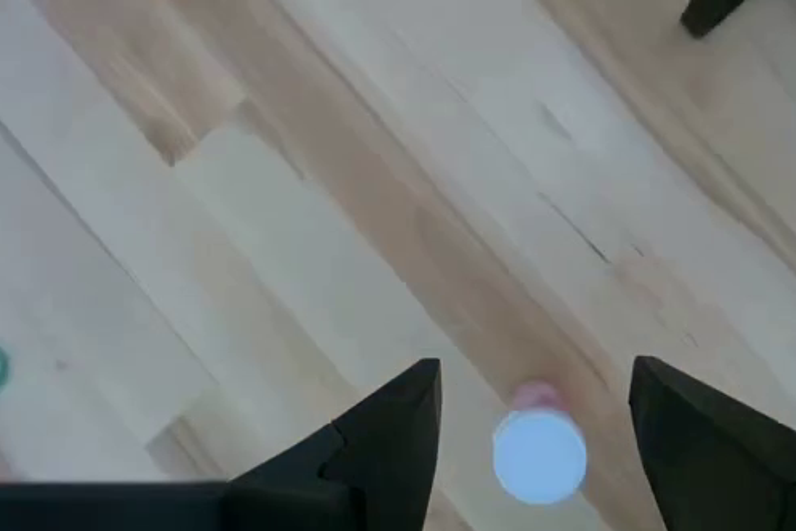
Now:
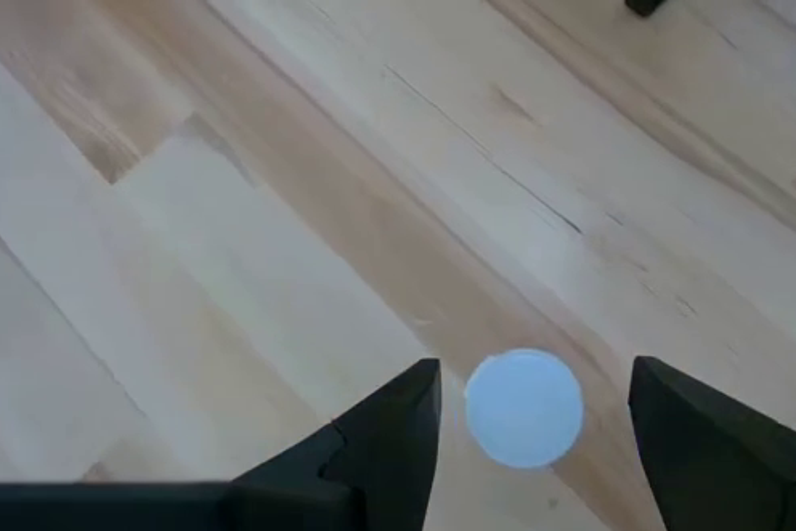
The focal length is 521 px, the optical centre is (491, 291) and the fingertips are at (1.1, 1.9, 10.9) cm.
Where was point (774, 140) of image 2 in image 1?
out of view
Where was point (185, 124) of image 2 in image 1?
[237, 110]
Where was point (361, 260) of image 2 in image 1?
[403, 265]
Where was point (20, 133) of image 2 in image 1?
[81, 105]
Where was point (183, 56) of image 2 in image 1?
[233, 37]
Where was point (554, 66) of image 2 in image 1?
[601, 85]
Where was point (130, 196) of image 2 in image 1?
[187, 179]
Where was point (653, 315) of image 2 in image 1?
[661, 344]
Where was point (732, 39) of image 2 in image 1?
[780, 69]
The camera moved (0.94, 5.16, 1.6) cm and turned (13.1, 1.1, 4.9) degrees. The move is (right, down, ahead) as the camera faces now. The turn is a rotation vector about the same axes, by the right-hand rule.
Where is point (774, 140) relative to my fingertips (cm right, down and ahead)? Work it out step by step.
Match in image 1: out of view, so can't triangulate
Estimated depth ≈ 18.9 cm
Right of the camera = (x − centre x) × depth ÷ focal length = (774 − 491) × 18.9 ÷ 521 = 10.3 cm
Down from the camera = (y − centre y) × depth ÷ focal length = (140 − 291) × 18.9 ÷ 521 = -5.5 cm
Offset = (right, down, depth) − fingertips = (10.3, -5.5, 18.9) − (1.1, 1.9, 10.9) = (9.2, -7.4, 8.0) cm
Between the fingers? no
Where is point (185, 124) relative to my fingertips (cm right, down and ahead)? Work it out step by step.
Match in image 1: (237, 110)
Lens distortion: small
With the camera's turn undone = (237, 110) rotated by (-13.1, -1.1, -4.9) degrees = (227, 256)
Parallax in y = 256 − 124 = 132 px
Pixels from centre = 256 − 291 = -35 px
Depth = (focal length × move down − pixels from centre × move ahead) ÷ parallax = (521 × 5.16 − (-35) × 1.6) ÷ 132 = (2688.36 − (-56)) ÷ 132 = 2744.36 ÷ 132 = 20.8 cm
Right of the camera ≈ -12.4 cm
Down from the camera ≈ -6.8 cm
Offset = (right, down, depth) − fingertips = (-12.4, -6.8, 20.8) − (1.1, 1.9, 10.9) = (-13.5, -8.7, 9.9) cm
Between the fingers? no
